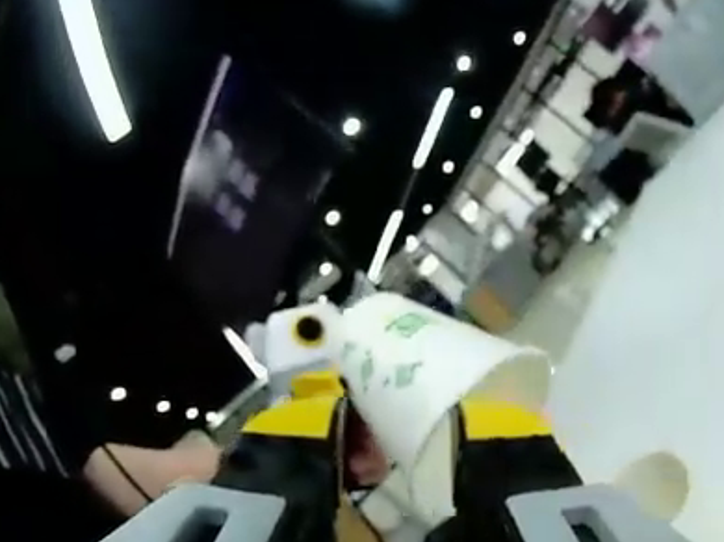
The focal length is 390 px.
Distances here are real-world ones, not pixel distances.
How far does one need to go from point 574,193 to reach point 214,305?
5.069 m

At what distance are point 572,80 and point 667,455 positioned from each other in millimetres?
5858

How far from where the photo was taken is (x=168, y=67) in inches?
78.01

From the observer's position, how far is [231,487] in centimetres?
6.8

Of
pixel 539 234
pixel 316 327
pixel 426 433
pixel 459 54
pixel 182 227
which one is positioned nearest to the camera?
pixel 426 433

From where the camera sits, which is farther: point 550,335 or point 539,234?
point 539,234

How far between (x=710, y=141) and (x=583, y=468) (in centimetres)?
81.5

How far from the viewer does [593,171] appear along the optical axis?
403.8cm

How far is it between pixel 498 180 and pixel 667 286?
539.5cm

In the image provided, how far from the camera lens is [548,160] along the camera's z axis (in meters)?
4.440

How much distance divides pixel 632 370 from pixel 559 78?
18.468 feet

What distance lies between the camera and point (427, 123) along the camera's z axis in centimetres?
456.0

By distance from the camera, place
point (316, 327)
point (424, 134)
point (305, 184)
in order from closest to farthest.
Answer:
1. point (316, 327)
2. point (305, 184)
3. point (424, 134)

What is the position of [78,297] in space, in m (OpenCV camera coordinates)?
(-2.372, 0.297, 2.683)

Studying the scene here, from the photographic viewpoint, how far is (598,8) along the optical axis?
2.004 meters

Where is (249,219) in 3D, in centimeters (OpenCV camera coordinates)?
(-22.6, -9.9, 76.6)

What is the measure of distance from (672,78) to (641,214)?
40.2 cm

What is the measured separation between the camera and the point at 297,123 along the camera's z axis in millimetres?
623

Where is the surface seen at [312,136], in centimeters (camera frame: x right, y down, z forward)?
(-8.3, -21.9, 61.7)

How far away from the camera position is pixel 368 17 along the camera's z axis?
2.721 meters

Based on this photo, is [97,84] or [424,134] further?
[424,134]

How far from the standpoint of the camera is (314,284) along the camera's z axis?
231.90 inches

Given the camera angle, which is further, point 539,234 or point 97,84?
point 539,234
